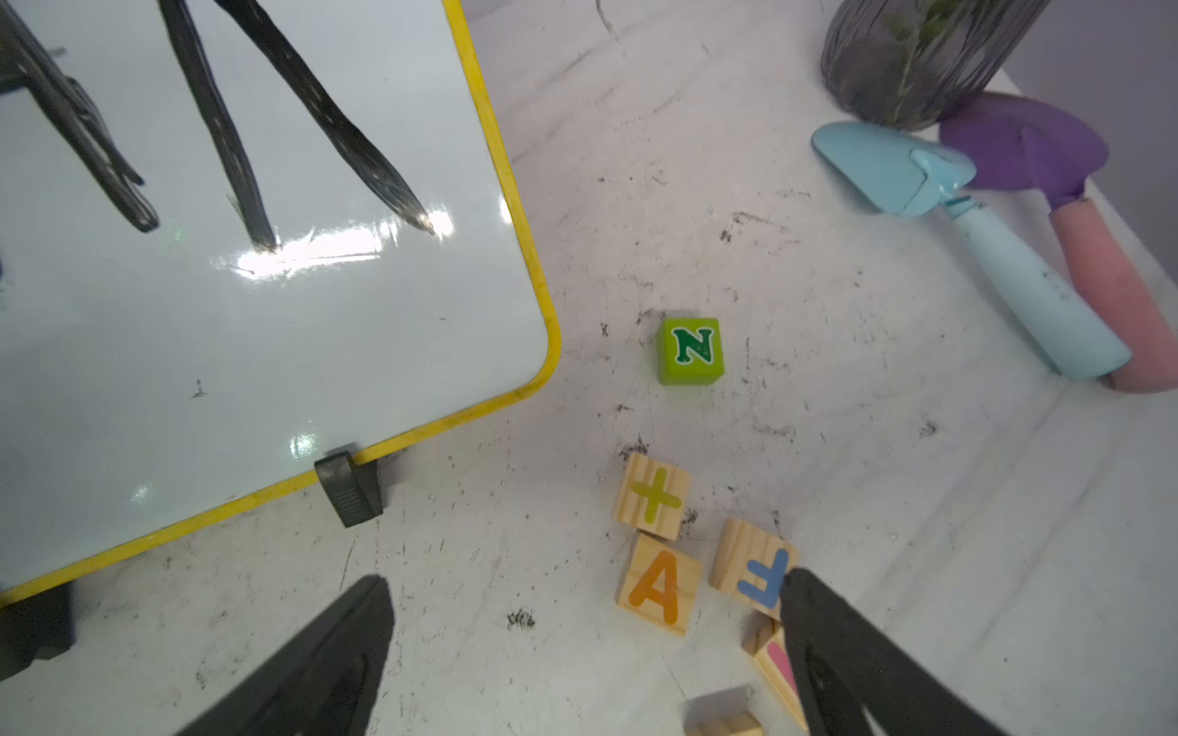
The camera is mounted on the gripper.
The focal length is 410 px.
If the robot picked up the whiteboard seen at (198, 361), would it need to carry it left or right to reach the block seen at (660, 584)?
Right
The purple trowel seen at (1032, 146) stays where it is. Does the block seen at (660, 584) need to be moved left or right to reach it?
Right
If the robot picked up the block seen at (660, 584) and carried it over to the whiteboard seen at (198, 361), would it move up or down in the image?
Up
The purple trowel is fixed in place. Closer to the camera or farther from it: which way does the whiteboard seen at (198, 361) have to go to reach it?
Farther
